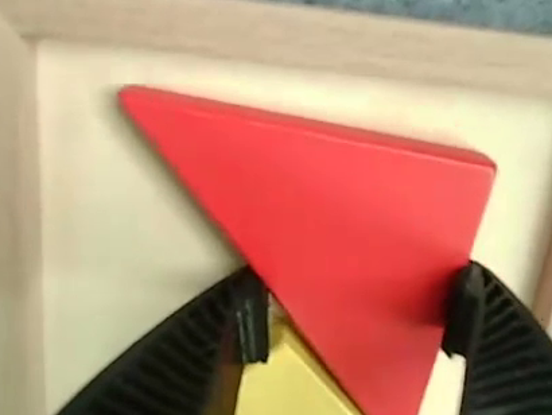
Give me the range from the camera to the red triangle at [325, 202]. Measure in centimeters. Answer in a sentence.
From where the picture was taken, the red triangle at [325, 202] is about 11.1 cm away.
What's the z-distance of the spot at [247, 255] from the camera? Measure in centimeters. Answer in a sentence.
In this image, the depth of the spot at [247, 255] is roughly 11.6 cm.
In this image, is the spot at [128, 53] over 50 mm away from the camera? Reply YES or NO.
YES.
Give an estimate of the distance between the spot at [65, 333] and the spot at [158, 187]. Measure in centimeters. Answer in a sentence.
Taking depth into account, the spot at [65, 333] and the spot at [158, 187] are 3.9 cm apart.
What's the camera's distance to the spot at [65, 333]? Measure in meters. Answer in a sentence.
Seen from the camera, the spot at [65, 333] lies at a depth of 0.132 m.
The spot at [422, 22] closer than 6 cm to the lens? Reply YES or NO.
NO.
